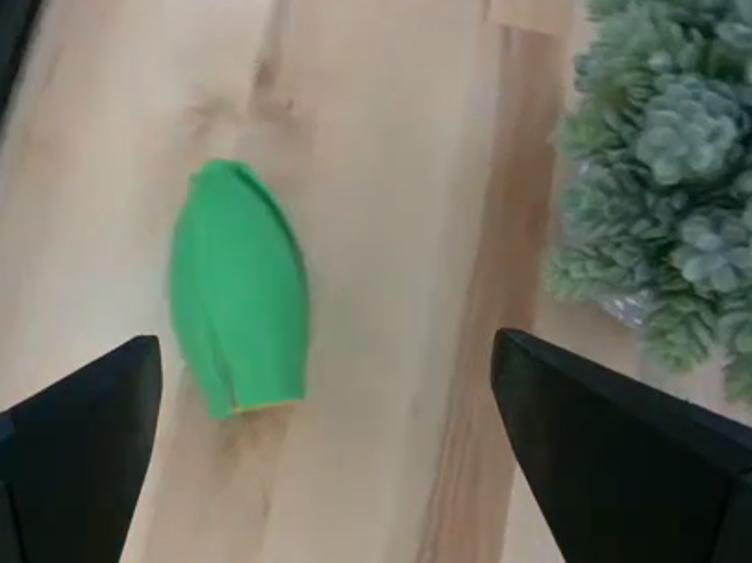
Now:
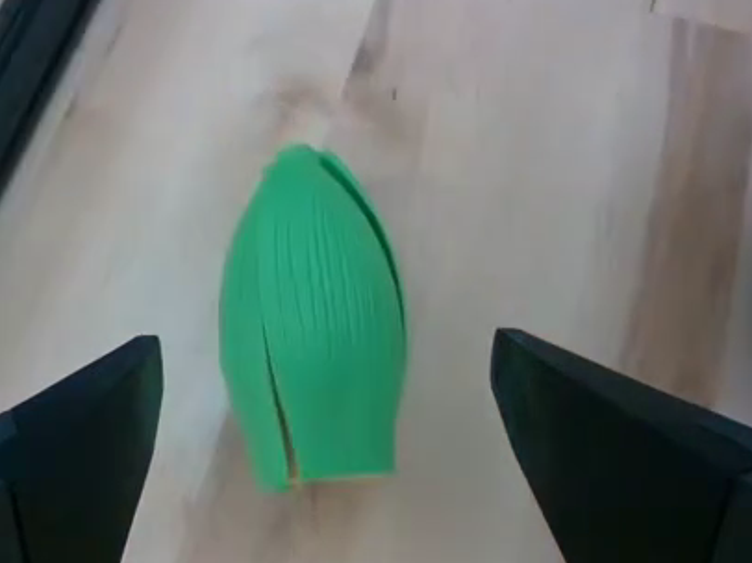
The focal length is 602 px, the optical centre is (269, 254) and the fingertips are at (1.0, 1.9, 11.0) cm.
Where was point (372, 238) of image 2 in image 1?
[280, 232]
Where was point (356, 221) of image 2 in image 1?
[268, 221]
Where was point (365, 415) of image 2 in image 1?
[282, 360]
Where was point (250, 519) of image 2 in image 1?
[205, 441]
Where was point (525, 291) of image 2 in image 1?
[397, 257]
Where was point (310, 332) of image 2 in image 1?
[239, 308]
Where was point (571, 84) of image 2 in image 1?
[426, 87]
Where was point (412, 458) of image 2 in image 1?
[320, 385]
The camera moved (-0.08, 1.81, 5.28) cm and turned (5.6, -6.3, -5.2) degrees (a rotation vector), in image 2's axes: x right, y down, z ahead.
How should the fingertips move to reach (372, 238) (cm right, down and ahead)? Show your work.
Same point in image 1: (280, 232)
Lens distortion: small
With the camera's turn undone = (280, 232) rotated by (-5.6, 6.3, 5.2) degrees = (346, 295)
Shift in y = 295 - 238 = 57 px
Pixels from centre = 295 - 254 = 41 px
Depth = (focal length × move down - pixels from centre × move ahead) / shift = (602 × 1.81 - 41 × 5.28) / 57 = (1089.62 - 216.48) / 57 = 873.14 / 57 = 15.3 cm
Right of the camera = (x - centre x) × depth / focal length = (372 - 269) × 15.3 / 602 = 2.6 cm
Down from the camera = (y - centre y) × depth / focal length = (238 - 254) × 15.3 / 602 = -0.4 cm
Offset = (right, down, depth) - fingertips = (2.6, -0.4, 15.3) - (1.0, 1.9, 11.0) = (1.6, -2.3, 4.3) cm
Between the fingers? no
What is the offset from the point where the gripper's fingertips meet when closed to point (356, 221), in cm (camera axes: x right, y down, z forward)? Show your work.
Same point in image 1: (268, 221)
Lens distortion: small
With the camera's turn undone = (268, 221) rotated by (-5.6, 6.3, 5.2) degrees = (335, 283)
Shift in y = 283 - 221 = 62 px
Pixels from centre = 283 - 254 = 29 px
Depth = (focal length × move down - pixels from centre × move ahead) / shift = (602 × 1.81 - 29 × 5.28) / 62 = (1089.62 - 153.12) / 62 = 936.5 / 62 = 15.1 cm
Right of the camera = (x - centre x) × depth / focal length = (356 - 269) × 15.1 / 602 = 2.2 cm
Down from the camera = (y - centre y) × depth / focal length = (221 - 254) × 15.1 / 602 = -0.8 cm
Offset = (right, down, depth) - fingertips = (2.2, -0.8, 15.1) - (1.0, 1.9, 11.0) = (1.2, -2.7, 4.1) cm
Between the fingers? no
